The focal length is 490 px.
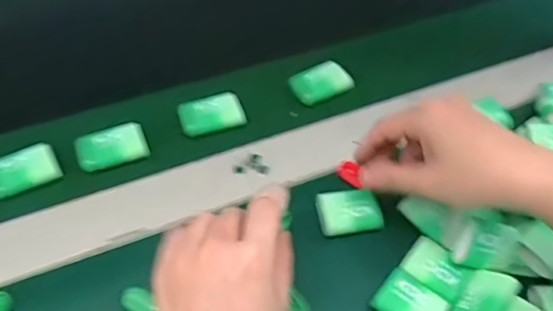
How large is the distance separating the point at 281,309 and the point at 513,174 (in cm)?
15.6

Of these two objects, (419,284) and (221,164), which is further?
(221,164)

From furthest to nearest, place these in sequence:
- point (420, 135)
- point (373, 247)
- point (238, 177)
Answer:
point (238, 177), point (373, 247), point (420, 135)

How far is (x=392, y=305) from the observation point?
32.4cm

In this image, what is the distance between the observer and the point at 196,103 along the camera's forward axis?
439 millimetres

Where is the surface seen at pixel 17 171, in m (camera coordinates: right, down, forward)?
(-0.201, 0.013, 0.392)

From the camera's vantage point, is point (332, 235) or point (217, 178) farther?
point (217, 178)

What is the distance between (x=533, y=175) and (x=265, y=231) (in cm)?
15.8

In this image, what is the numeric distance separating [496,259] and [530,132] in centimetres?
13.3

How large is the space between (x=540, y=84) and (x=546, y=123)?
0.072m

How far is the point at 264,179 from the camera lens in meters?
0.401

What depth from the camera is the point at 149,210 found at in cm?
38.9

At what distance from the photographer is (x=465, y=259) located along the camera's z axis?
326 millimetres

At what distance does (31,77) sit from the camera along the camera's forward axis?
68.7cm

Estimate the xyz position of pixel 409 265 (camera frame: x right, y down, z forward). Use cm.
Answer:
(9.5, 7.9, 34.5)

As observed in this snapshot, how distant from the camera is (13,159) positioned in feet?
1.302

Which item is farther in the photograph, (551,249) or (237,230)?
(551,249)

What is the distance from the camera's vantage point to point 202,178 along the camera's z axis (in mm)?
405

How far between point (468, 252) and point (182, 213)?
21.5 centimetres

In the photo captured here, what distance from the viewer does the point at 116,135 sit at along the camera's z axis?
16.37 inches

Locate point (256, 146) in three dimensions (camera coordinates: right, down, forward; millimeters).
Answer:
(-17, -8, 423)

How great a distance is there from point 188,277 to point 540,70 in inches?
16.28

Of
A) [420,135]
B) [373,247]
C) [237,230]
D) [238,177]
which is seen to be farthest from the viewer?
[238,177]
